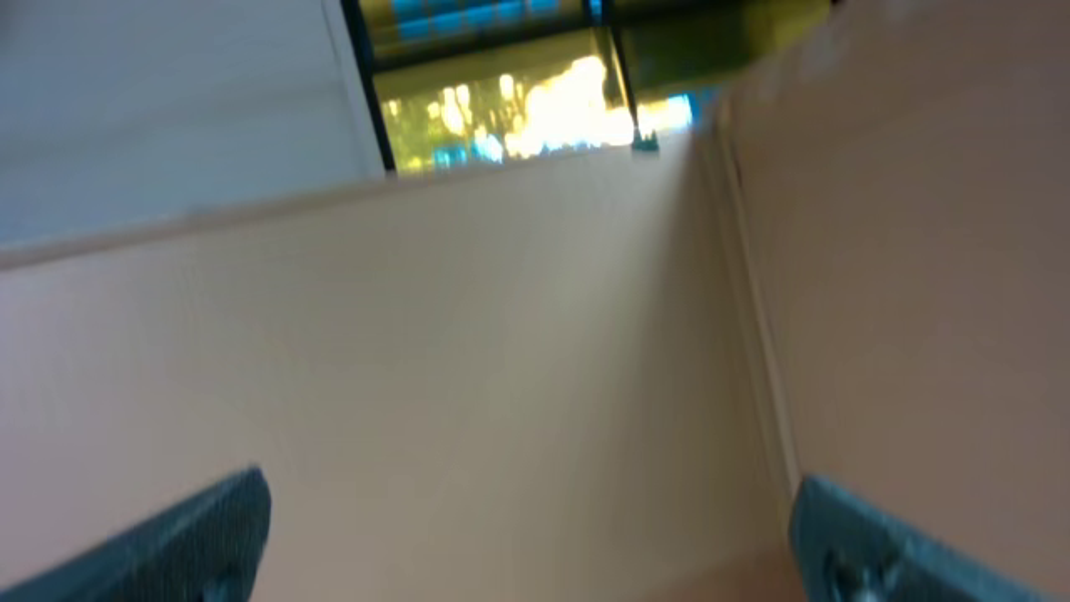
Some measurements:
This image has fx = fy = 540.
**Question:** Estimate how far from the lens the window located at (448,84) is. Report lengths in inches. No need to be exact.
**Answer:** The estimated depth of the window located at (448,84) from the camera is 98in.

